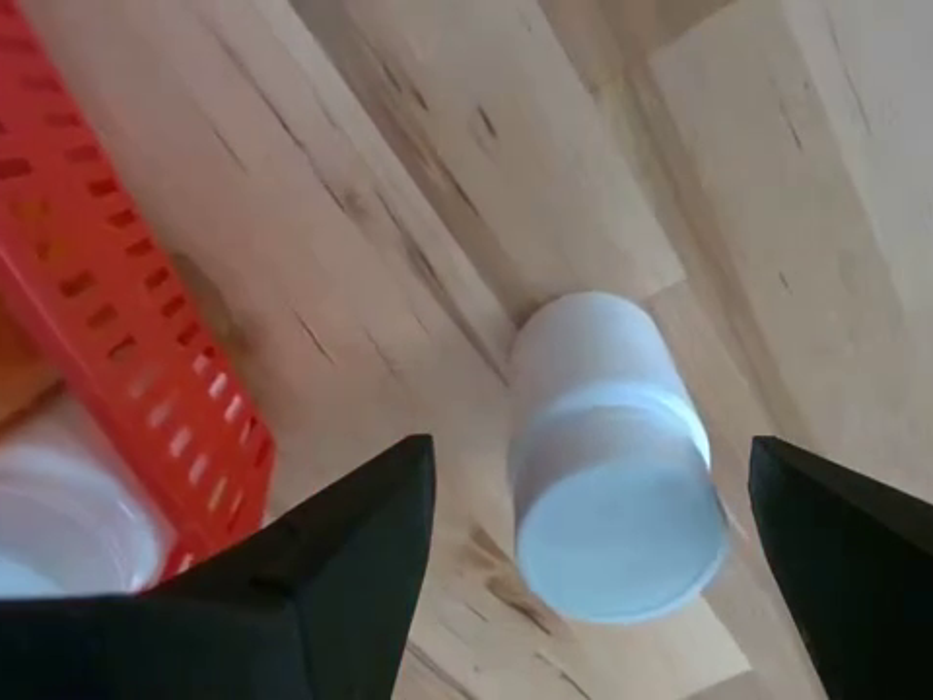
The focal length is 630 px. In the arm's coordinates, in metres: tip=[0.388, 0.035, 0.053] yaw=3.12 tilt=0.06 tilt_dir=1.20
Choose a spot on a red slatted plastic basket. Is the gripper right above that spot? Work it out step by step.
Red slatted plastic basket: pixel (10, 166)
Where the gripper would land: (602, 459)
Error right in the image: about -0.100 m
Error up in the image: about 0.047 m
Image right, in the arm's axes = (cos(yaw), sin(yaw)) = (cos(3.12), sin(3.12)) = (-1.000, 0.022)
Image up, in the arm's axes = (-sin(yaw), cos(yaw)) = (-0.022, -1.000)
Move = error right * image right + error up * image up = -0.100 * (-1.000, 0.022) + 0.047 * (-0.022, -1.000) = (0.099, -0.049) m
Target = tip + move = (0.388, 0.035) + (0.099, -0.049) = (0.487, -0.014) m
Length of the move = sqrt(0.099^2 + (-0.049)^2) = 0.110 m
Lined up (within 0.02 m)? 0.110 >= 0.02, so no
